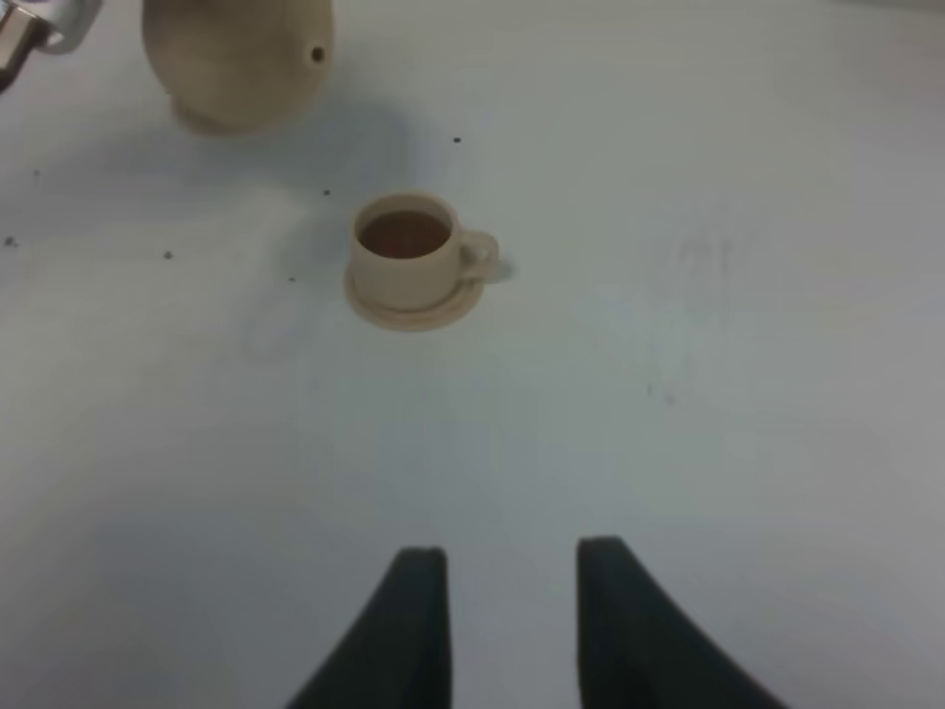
For the fingertips to be even with the cup at pixel [415, 284], the arm must advance 32.2 cm.
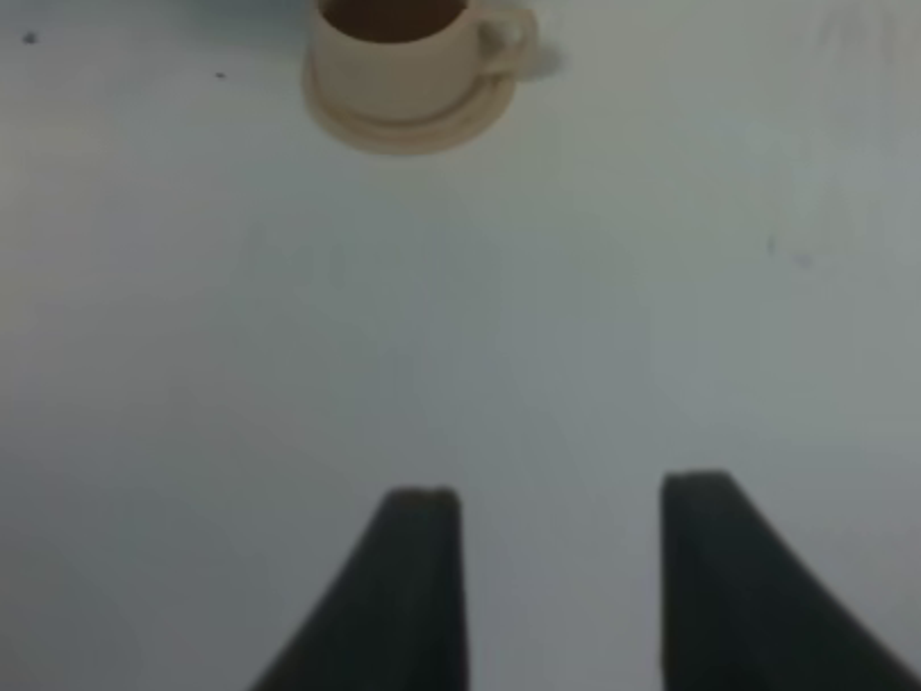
For the fingertips to be even with the cup at pixel [405, 48], the arm must advance 31.3 cm.
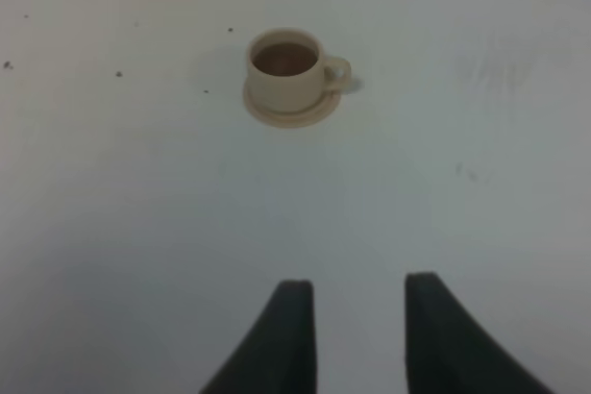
For the fingertips to be even with the cup at pixel [297, 92], the arm must advance 32.2 cm.
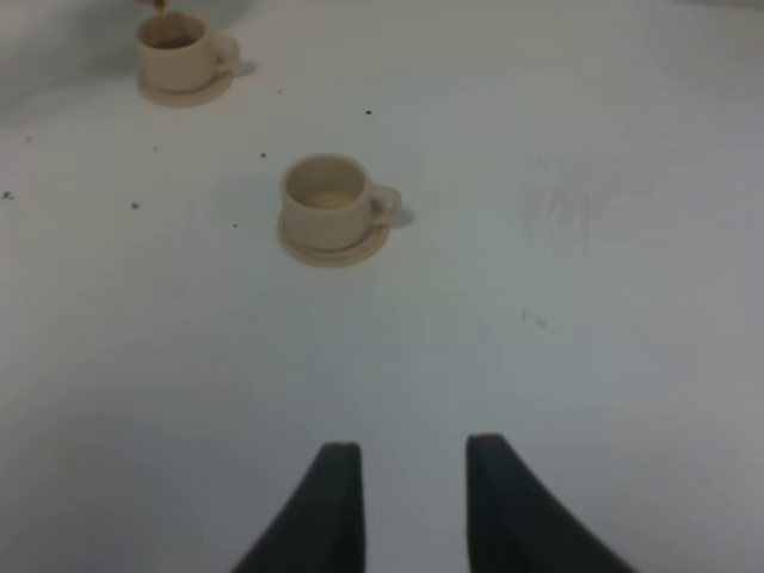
For the fingertips to be even with the cup at pixel [346, 193], the arm must advance 36.0 cm.
